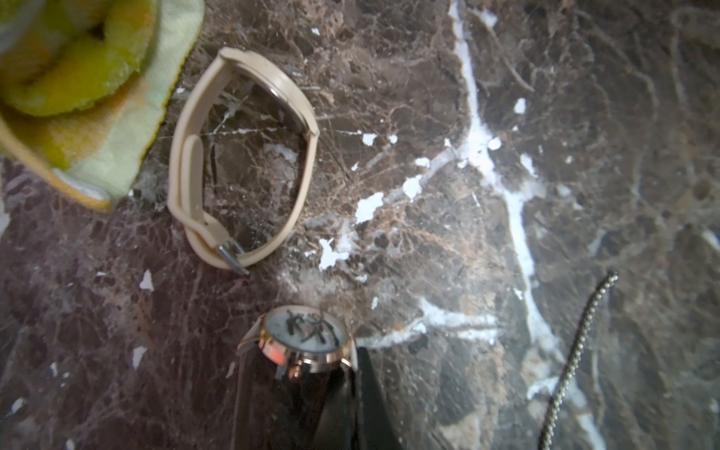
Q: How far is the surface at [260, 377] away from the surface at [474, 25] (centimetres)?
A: 17.0 cm
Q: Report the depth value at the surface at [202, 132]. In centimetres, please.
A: 11.6 cm
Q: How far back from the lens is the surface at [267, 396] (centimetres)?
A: 10.0 cm
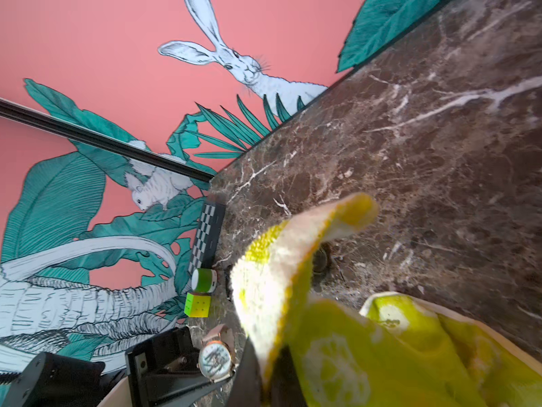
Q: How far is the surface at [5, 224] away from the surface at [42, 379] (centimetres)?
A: 63.6 cm
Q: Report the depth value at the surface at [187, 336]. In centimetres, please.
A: 27.2 cm
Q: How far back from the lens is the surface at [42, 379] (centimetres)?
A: 20.1 cm
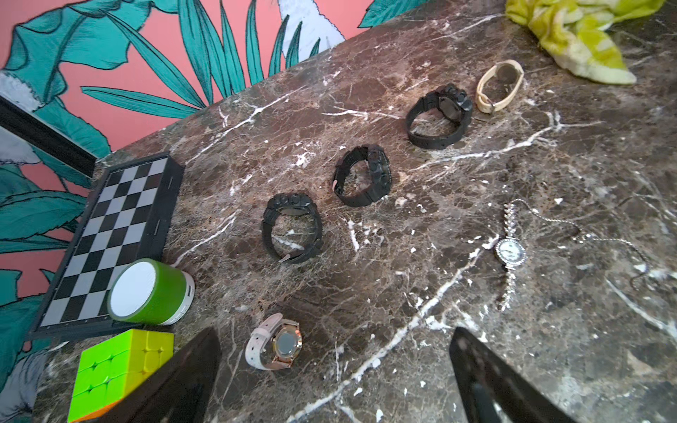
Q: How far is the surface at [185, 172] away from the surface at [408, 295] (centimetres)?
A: 40.2 cm
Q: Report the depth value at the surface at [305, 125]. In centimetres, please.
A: 40.1 cm
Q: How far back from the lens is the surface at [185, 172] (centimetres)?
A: 41.5 cm
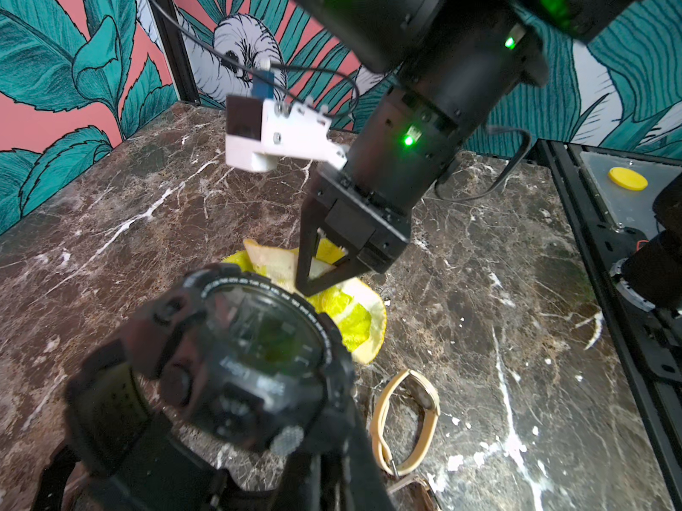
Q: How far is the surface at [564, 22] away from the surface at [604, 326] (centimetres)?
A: 32.2 cm
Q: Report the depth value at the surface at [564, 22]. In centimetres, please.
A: 10.8 cm
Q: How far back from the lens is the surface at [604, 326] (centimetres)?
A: 31.5 cm
